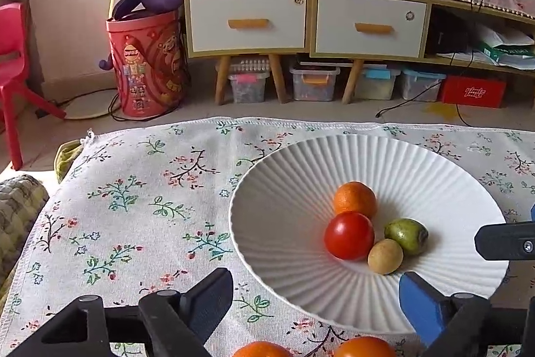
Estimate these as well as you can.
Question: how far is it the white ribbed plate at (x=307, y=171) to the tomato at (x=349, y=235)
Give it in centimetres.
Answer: My estimate is 8.3 centimetres.

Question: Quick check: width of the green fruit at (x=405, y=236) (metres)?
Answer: Something like 0.031 metres.

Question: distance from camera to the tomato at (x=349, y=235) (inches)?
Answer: Depth: 9.9 inches.

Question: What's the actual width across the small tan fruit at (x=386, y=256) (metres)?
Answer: Approximately 0.024 metres.

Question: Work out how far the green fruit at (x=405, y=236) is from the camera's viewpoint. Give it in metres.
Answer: Looks like 0.259 metres.

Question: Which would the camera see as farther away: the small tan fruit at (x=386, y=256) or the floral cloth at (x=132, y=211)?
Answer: The floral cloth is farther.

